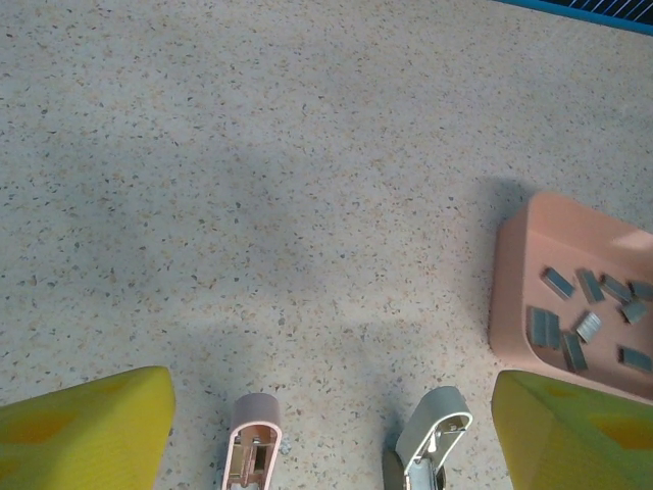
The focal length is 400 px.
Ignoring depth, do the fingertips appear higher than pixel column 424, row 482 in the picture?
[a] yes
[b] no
a

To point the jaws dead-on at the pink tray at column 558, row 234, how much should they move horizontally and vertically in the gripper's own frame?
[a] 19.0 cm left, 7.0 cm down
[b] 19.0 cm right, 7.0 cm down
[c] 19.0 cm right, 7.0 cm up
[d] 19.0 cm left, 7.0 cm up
b

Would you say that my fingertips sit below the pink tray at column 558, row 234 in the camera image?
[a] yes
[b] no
a

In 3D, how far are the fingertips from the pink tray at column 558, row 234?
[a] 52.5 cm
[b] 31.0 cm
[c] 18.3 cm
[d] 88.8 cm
b

